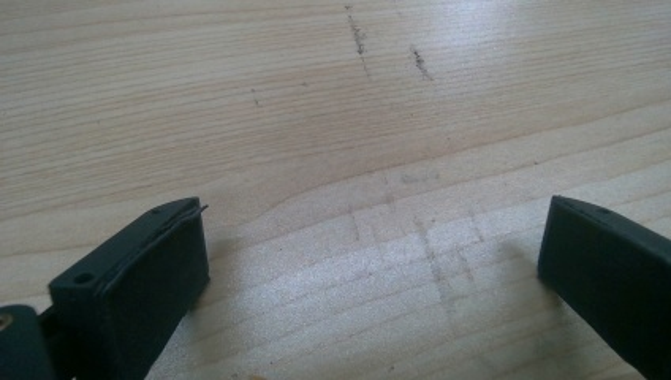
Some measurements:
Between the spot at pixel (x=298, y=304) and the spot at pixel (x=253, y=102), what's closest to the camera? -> spot at pixel (x=298, y=304)
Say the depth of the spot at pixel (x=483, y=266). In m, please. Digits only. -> 0.102
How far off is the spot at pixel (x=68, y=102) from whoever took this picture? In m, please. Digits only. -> 0.127
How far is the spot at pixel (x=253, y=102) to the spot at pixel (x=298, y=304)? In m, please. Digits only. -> 0.074
